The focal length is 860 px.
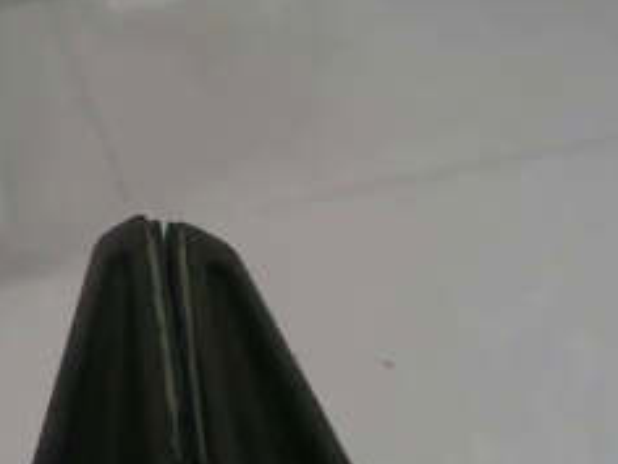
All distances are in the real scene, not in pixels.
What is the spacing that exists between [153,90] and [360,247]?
350mm

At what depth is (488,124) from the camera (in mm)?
1193

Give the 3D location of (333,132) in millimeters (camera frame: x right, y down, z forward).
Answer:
(26, -124, 1140)

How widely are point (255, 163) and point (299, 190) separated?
0.213 feet

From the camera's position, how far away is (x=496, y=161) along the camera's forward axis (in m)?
1.14

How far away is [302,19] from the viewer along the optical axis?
50.63 inches

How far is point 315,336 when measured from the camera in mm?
925

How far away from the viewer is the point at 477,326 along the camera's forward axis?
0.97m

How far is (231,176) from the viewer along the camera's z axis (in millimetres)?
1059

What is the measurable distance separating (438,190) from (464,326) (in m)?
0.20

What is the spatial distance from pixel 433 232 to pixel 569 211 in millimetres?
169

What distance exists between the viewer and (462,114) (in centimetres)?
119.7

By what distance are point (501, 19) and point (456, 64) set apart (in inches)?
5.15

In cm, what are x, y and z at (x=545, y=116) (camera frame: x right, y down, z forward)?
(29.1, -14.5, 121.7)

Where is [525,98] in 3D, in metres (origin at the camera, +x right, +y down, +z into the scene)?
(0.269, -0.171, 1.234)

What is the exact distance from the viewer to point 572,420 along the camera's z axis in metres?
0.92

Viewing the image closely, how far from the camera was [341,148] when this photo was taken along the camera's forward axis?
3.687 feet

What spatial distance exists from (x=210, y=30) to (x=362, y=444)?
652 mm
